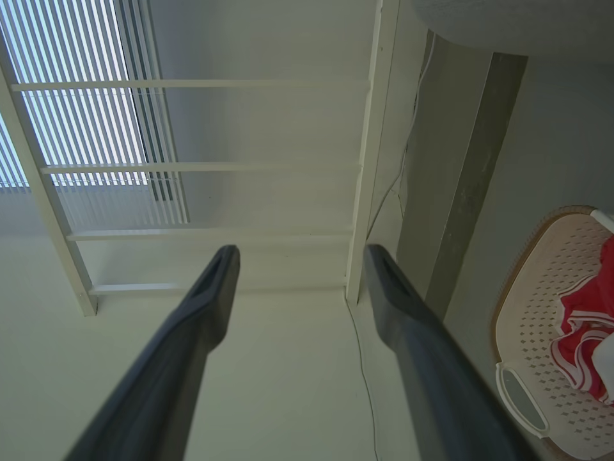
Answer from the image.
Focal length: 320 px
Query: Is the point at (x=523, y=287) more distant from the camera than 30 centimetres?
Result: yes
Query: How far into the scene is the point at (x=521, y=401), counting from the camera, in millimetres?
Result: approximately 447 millimetres
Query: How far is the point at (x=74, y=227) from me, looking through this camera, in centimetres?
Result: approximately 97.2 centimetres
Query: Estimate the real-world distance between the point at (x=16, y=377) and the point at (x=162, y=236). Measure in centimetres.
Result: approximately 63.6 centimetres
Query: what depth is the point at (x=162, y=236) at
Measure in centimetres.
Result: approximately 93.6 centimetres
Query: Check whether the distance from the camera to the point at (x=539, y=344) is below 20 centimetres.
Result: no
